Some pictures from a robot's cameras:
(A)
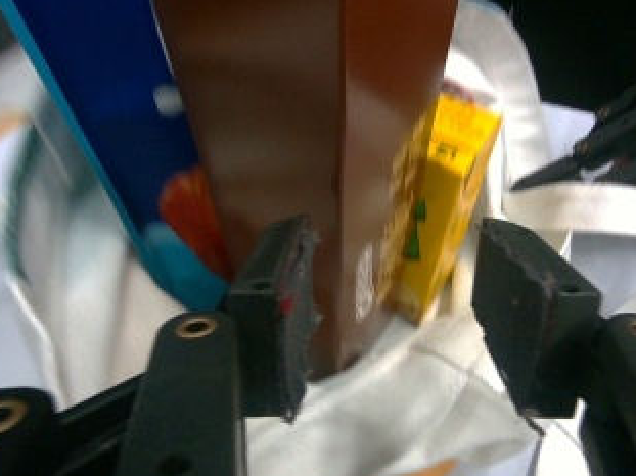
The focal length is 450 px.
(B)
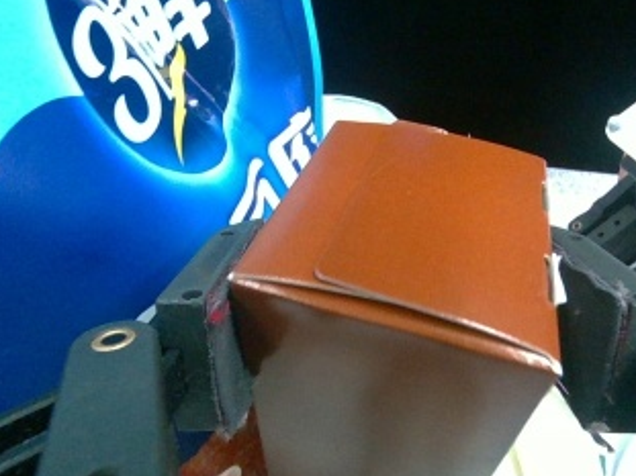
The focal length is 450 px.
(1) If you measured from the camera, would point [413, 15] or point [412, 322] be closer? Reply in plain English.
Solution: That would be point [412, 322].
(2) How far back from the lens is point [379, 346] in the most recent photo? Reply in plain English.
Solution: About 2.6 inches.
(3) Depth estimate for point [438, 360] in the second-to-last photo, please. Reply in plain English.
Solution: Approximately 5.6 inches.
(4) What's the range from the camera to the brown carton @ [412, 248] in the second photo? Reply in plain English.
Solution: 2.9 inches.
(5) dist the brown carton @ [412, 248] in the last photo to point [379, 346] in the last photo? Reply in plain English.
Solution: My estimate is 0.7 inches.
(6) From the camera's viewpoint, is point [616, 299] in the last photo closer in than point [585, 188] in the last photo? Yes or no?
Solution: Yes.
